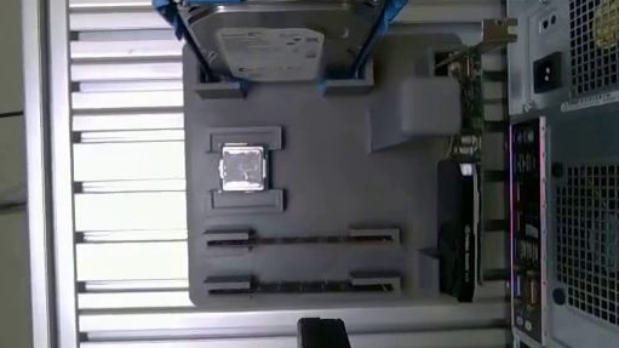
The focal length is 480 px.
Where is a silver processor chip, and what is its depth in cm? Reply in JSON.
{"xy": [242, 161], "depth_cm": 35.6}
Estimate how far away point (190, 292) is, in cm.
36.9
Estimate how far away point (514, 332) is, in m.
0.36
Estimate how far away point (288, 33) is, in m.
0.26
